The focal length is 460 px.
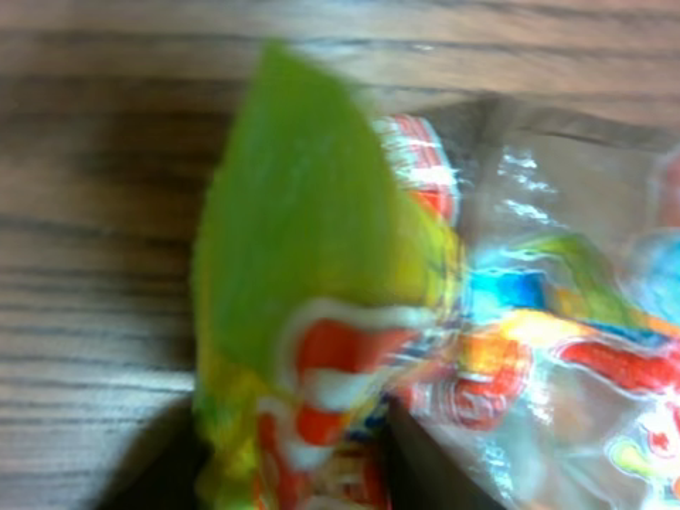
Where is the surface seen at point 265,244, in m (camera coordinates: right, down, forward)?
(-0.013, -0.002, 0.078)

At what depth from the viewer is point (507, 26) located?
98 millimetres

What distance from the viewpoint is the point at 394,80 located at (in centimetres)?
9.6

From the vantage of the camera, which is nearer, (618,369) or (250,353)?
(250,353)

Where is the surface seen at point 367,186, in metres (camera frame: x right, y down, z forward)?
(0.005, -0.012, 0.078)

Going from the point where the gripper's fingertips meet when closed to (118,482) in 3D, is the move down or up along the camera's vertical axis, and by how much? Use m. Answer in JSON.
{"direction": "down", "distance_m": 0.021}

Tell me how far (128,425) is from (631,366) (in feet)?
0.38

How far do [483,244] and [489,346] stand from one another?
0.02 m

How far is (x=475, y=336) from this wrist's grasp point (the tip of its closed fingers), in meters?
0.04

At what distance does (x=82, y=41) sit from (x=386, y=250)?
0.217 ft

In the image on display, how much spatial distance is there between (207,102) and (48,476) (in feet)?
0.31

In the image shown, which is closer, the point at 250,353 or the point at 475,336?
the point at 250,353

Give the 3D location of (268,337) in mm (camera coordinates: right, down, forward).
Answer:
(-12, 14, 76)

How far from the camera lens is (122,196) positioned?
89 mm

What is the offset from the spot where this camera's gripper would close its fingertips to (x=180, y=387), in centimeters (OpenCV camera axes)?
(-2.9, -0.4, 1.0)

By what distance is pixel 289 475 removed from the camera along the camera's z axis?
0.07 meters

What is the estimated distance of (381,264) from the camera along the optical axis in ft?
0.25

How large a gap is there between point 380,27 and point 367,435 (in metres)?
0.08

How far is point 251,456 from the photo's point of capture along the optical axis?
7.3 centimetres

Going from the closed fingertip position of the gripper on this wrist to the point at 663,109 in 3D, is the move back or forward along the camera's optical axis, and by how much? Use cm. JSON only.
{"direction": "forward", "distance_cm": 1.9}

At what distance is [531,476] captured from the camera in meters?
0.11

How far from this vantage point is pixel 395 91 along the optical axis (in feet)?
0.32

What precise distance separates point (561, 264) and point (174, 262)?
0.270 ft

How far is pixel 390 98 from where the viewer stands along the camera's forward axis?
0.10 meters

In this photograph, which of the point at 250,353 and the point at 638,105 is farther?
the point at 638,105
